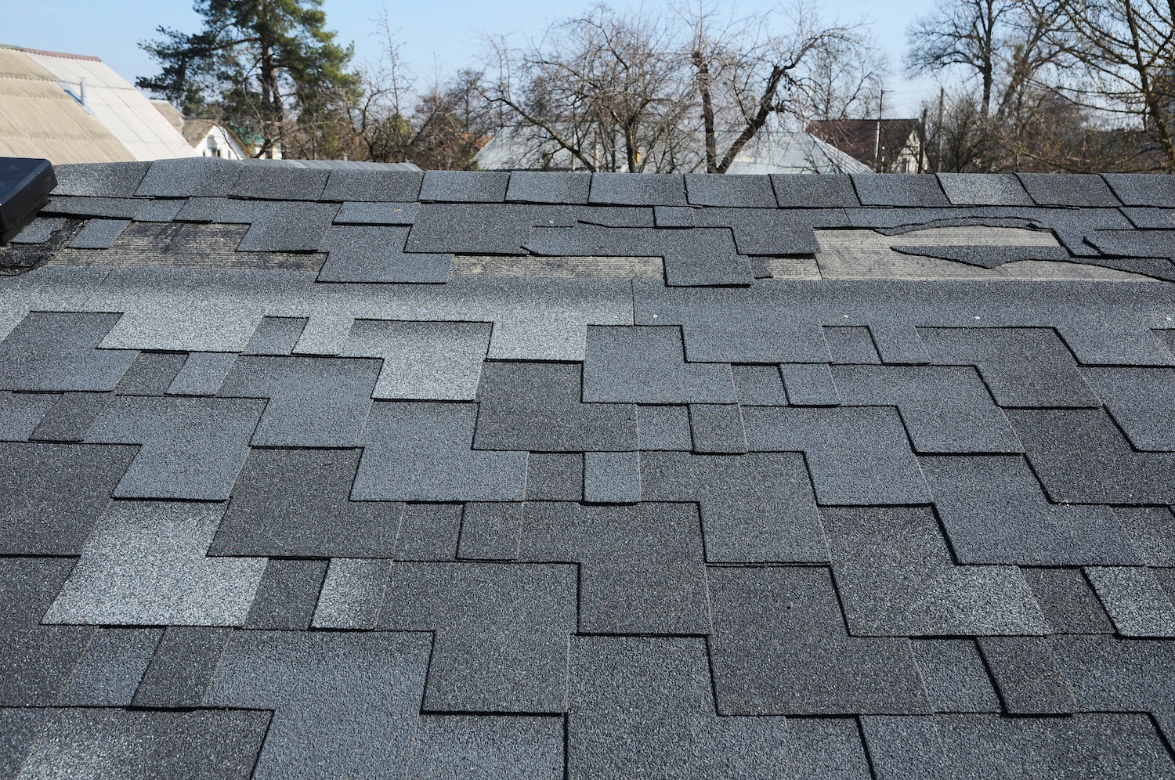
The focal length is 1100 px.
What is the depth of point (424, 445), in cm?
153.2
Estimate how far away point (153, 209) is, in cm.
184.3
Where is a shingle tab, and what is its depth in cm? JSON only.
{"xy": [157, 570], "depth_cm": 145.0}
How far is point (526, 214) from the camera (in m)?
1.848
